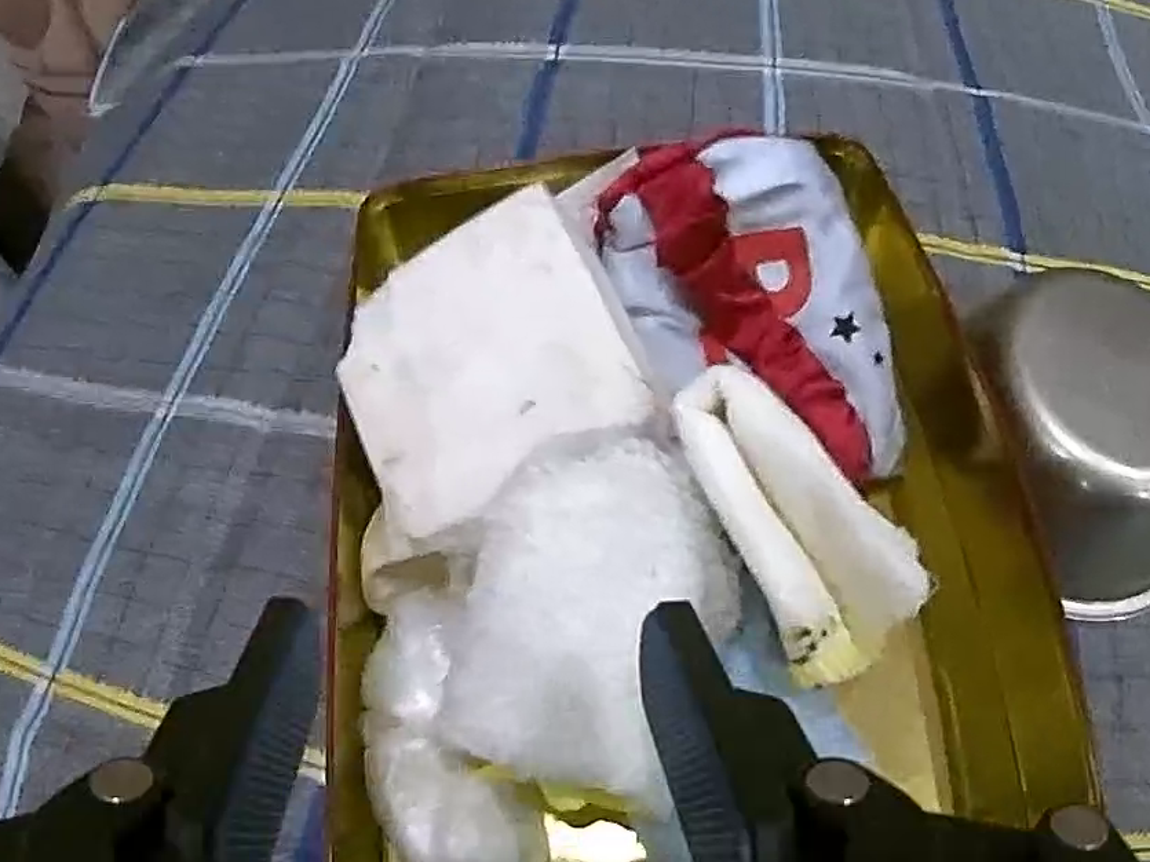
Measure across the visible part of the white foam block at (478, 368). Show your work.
Real size ≈ 7.1 cm
Edge pixels: (359, 437), (609, 293)
Size in the image = √((609 - 359)² + (437 - 293)²) = 289 px
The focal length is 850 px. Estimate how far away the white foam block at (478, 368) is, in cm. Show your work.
Distance from the camera = focal length · real size / size in the image = 850 · 7.1 / 289 = 20.9 cm
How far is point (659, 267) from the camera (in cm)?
21.7
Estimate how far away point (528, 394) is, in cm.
19.5
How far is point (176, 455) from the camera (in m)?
0.285
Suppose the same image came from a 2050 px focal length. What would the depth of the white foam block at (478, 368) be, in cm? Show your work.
Distance from the camera = focal length · real size / size in the image = 2050 · 7.1 / 289 = 50.4 cm
